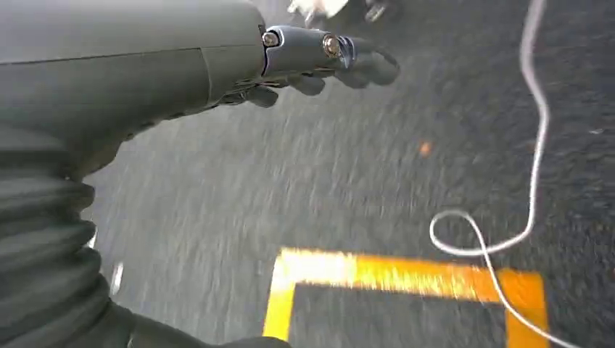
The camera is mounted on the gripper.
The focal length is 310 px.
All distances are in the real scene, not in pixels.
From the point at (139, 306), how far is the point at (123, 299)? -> 7.3 centimeters
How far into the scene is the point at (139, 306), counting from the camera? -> 94.0 centimeters
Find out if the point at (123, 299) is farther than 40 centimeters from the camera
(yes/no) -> yes
